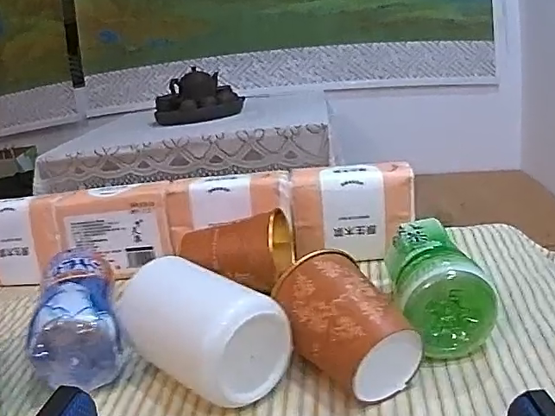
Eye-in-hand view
**Keeping the orange paper cup near (347, 328) where it is, which way must the green bottle be moved to reach it, right or left?**
Left

**Is the orange paper cup near (347, 328) skinnier than 100 millimetres? Answer yes or no.**
Yes

**Consider the green bottle. Is the white cup near (217, 336) to its right or its left in the image?**
Left

**Is the white cup near (217, 336) narrow enough for the jaws at an opening of 95 millimetres? Answer yes or no.**
Yes

